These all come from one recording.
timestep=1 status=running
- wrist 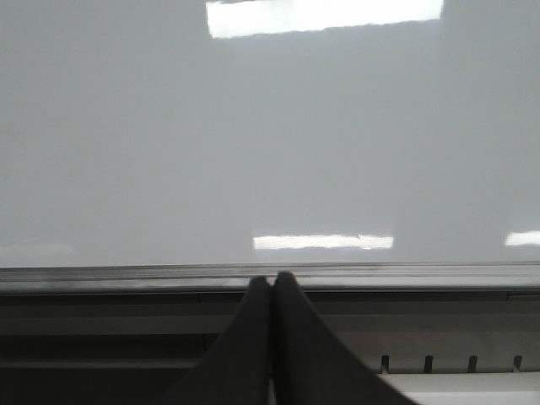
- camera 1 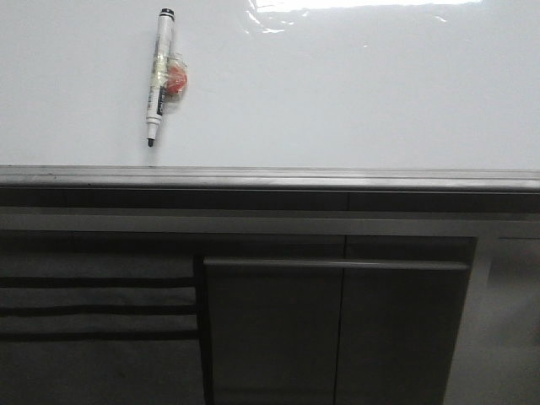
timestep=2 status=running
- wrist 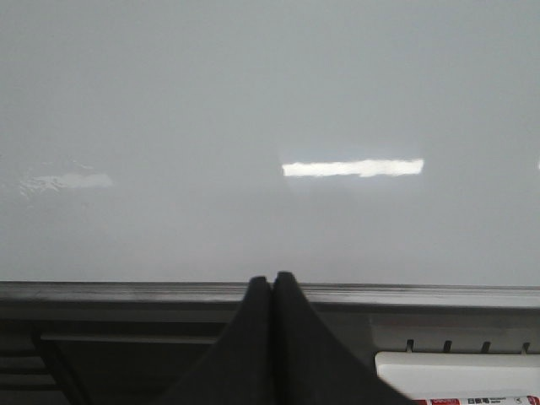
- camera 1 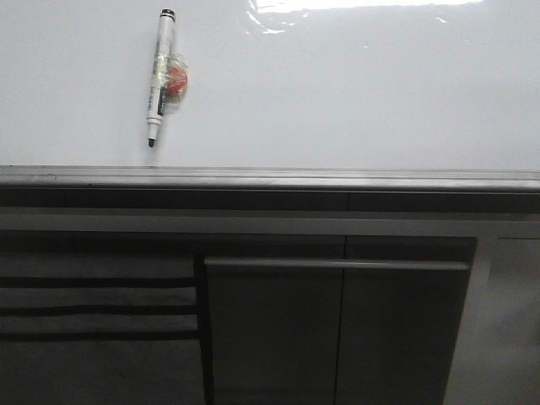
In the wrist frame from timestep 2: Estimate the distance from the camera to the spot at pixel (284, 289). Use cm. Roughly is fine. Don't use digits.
Ten centimetres
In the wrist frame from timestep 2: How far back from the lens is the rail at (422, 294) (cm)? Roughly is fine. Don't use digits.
Thirty-six centimetres
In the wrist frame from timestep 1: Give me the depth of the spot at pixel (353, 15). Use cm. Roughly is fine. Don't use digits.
Thirty-two centimetres
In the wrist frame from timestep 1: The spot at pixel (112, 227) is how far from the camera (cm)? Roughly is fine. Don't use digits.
Thirty-three centimetres
